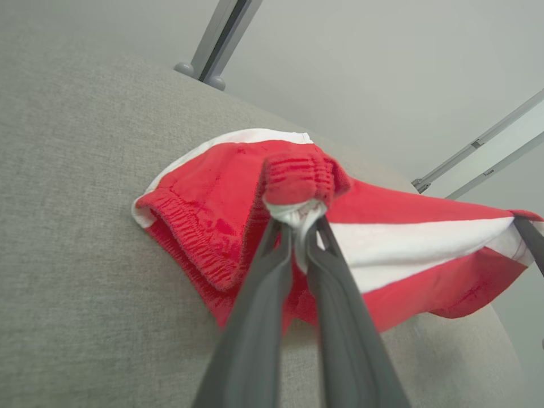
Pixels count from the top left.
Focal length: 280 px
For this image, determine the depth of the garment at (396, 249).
It's 15.5 centimeters away.
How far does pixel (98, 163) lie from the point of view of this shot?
Maybe 20.1 centimeters.
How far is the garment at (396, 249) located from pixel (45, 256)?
Approximately 19.0 centimeters.
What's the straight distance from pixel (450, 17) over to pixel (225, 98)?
roughly 64.7 centimeters
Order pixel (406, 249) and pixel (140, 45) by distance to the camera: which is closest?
The closer one is pixel (406, 249).
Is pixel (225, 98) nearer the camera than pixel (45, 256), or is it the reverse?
Pixel (45, 256) is the nearer one.
